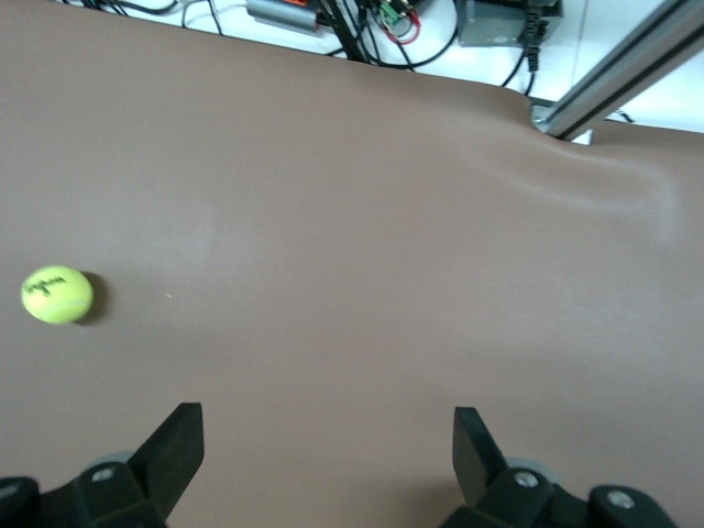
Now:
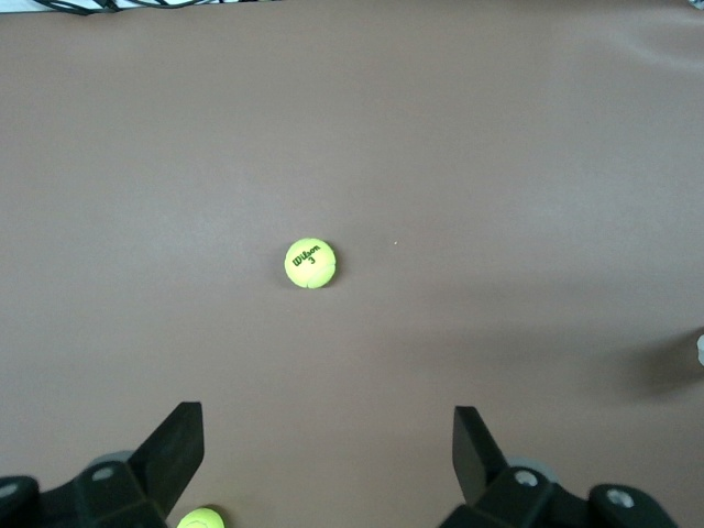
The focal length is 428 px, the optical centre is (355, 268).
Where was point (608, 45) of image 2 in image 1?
[448, 141]
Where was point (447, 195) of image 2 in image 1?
[237, 257]
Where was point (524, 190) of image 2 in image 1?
[322, 272]
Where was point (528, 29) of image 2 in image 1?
[367, 104]
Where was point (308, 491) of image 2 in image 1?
out of view
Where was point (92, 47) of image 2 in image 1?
out of view
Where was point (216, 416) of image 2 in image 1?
out of view
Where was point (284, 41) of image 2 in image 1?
[112, 56]
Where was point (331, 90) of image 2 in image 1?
[146, 118]
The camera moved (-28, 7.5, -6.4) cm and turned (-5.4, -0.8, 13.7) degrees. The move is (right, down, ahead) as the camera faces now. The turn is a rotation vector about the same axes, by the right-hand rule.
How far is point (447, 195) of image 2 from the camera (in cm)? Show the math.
In image 1: (237, 257)
Lens distortion: small
Corrected for the turn = (237, 257) rotated by (5.4, 0.8, -13.7) degrees = (239, 245)
Parallax in x = 239 − 447 = -208 px
Pixels from centre = 239 − 355 = -116 px
Depth = (focal length × move right − pixels from centre × move ahead) / parallax = (428 × (-28) − (-116) × (-6.4)) / (-208) = (-11984 − 742.4) / (-208) = -12726.4 / (-208) = 61.2 cm
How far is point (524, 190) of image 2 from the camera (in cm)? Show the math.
In image 1: (322, 272)
Lens distortion: small
Corrected for the turn = (322, 272) rotated by (5.4, 0.8, -13.7) degrees = (325, 239)
Parallax in x = 325 − 524 = -199 px
Pixels from centre = 325 − 355 = -30 px
Depth = (focal length × move right − pixels from centre × move ahead) / parallax = (428 × (-28) − (-30) × (-6.4)) / (-199) = (-11984 − 192) / (-199) = -12176 / (-199) = 61.2 cm
